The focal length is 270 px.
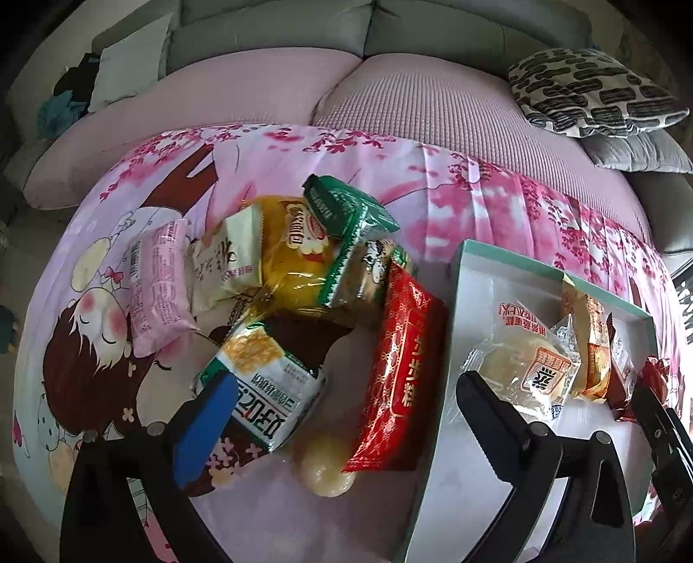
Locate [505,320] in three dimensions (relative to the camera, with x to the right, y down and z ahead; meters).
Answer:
(0.086, 0.012, 0.124)

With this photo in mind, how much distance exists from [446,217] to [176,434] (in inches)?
9.40

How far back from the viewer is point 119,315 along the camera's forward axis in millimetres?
167

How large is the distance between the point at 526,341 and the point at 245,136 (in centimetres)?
34.6

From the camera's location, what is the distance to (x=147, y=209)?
207 mm

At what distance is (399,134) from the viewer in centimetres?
29.2

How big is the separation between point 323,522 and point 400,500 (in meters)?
0.050

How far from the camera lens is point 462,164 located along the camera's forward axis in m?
0.257

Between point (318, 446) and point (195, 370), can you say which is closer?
point (318, 446)

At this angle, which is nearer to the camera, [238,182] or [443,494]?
[443,494]

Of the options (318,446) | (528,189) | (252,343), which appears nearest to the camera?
(318,446)

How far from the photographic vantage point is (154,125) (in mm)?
342

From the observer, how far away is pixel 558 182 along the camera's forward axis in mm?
269

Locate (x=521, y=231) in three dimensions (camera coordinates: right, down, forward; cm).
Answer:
(17.4, -6.6, 21.5)

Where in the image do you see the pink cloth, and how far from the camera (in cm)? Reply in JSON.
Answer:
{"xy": [454, 191], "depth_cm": 23.3}

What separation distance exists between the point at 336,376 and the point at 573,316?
17.4cm

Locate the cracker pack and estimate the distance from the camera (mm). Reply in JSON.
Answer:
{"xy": [268, 389], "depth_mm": 136}

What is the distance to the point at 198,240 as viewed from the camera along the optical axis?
0.649ft

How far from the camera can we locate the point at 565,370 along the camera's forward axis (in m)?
0.109

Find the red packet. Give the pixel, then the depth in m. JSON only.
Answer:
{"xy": [400, 367], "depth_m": 0.132}
